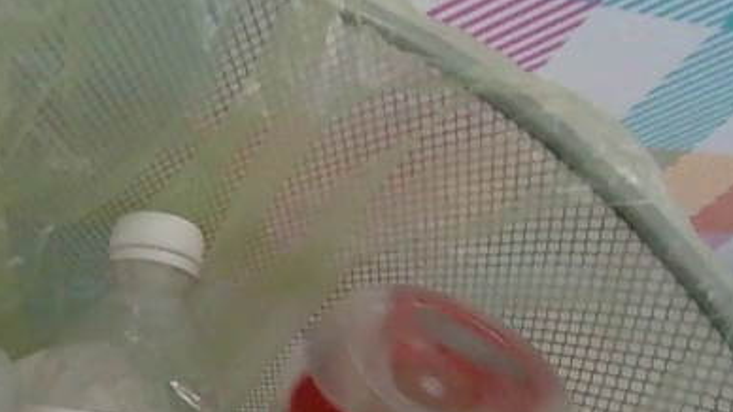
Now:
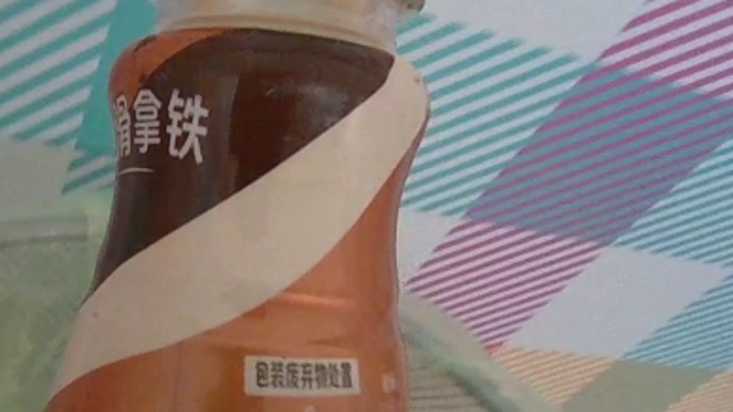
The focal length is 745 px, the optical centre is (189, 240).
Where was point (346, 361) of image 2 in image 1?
moved
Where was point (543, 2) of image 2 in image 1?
out of view
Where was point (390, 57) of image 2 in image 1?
moved
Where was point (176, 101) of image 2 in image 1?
moved
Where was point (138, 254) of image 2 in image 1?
moved
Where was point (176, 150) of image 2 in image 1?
moved
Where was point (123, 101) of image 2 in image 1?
moved
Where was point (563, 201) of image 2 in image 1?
out of view
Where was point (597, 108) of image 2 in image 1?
out of view
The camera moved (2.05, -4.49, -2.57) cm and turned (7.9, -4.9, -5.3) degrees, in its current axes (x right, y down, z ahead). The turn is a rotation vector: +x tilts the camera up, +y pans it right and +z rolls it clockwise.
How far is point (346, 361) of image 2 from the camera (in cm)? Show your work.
Same point in image 1: it moved, so can't triangulate
Depth by eye ~ 7.3 cm
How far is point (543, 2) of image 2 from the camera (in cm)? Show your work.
Same point in image 1: out of view, so can't triangulate
Depth by eye ~ 24.9 cm
